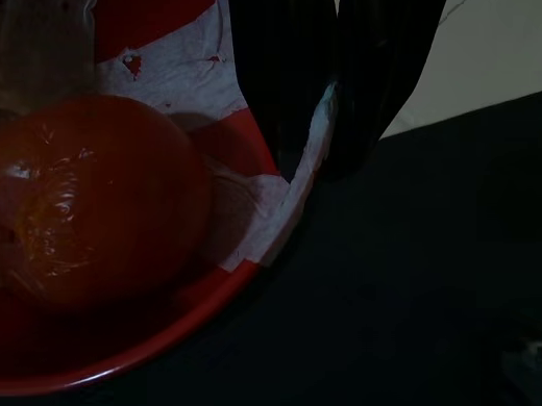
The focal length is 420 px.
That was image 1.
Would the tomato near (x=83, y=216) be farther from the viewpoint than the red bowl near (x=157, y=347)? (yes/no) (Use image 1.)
yes
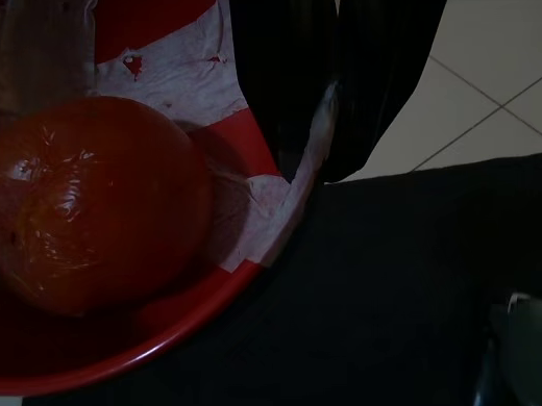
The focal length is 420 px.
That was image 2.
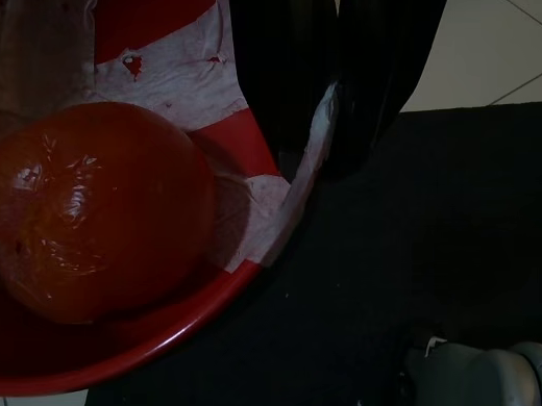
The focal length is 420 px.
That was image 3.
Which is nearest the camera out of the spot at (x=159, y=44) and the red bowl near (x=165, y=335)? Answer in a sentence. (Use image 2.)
Between the spot at (x=159, y=44) and the red bowl near (x=165, y=335), the one more in the foreground is the red bowl near (x=165, y=335).
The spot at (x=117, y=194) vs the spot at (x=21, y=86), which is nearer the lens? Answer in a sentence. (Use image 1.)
Measured from the camera, the closer of the spot at (x=117, y=194) and the spot at (x=21, y=86) is the spot at (x=117, y=194).
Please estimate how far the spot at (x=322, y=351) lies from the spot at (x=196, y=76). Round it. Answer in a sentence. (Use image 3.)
Taking depth into account, the spot at (x=322, y=351) and the spot at (x=196, y=76) are 21 inches apart.
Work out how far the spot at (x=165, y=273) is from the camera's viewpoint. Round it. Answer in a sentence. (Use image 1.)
By my estimate, the spot at (x=165, y=273) is 4 inches from the camera.
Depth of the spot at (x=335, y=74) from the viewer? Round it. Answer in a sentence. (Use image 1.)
Measured from the camera, the spot at (x=335, y=74) is 3 inches away.
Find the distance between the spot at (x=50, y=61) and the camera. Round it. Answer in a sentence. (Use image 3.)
In camera coordinates, the spot at (x=50, y=61) has a depth of 7 inches.
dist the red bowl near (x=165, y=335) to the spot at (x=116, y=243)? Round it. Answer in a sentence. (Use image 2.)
The red bowl near (x=165, y=335) and the spot at (x=116, y=243) are 1 inch apart.
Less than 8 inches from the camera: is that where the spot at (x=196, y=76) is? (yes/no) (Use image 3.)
yes
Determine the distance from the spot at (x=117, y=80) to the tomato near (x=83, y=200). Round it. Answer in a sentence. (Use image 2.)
The direct distance between the spot at (x=117, y=80) and the tomato near (x=83, y=200) works out to 3 inches.
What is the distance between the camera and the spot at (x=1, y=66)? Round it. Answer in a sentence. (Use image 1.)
The camera's distance to the spot at (x=1, y=66) comes out to 6 inches.
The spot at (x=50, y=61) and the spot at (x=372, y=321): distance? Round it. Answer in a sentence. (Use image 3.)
The spot at (x=50, y=61) and the spot at (x=372, y=321) sit about 22 inches from each other.
